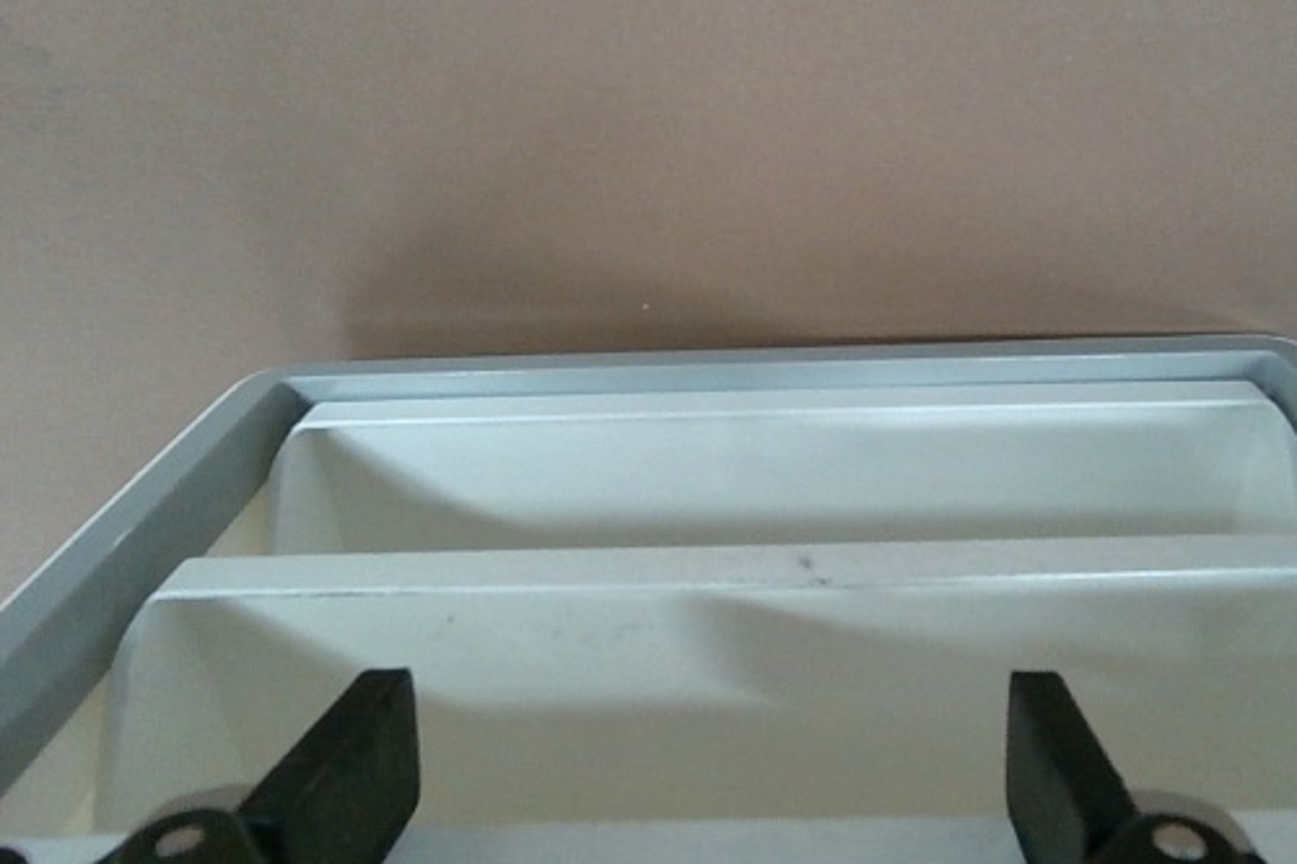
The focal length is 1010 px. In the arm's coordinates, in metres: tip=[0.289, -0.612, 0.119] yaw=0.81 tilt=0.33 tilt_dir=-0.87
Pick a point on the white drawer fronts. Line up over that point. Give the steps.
White drawer fronts: pixel (795, 626)
Where the gripper would land: (712, 731)
Error right in the picture ≈ 0.013 m
Error up in the picture ≈ -0.005 m (measured parallel to the ground, though from here the point appears above the landing spot)
Picture right, in the arm's axes = (cos(yaw), sin(yaw)) = (cos(0.81), sin(0.81)) = (0.689, 0.724)
Picture up, in the arm's axes = (-sin(yaw), cos(yaw)) = (-0.724, 0.689)
Move = error right · picture right + error up · picture up = 0.013 · (0.689, 0.724) + (-0.005) · (-0.724, 0.689) = (0.013, 0.006) m
Target = tip + move = (0.289, -0.612) + (0.013, 0.006) = (0.302, -0.606) m
Distance to move = √(0.013² + 0.006²) = 0.014 m
Already lined up (within 0.02 m)? 0.014 < 0.02, so yes
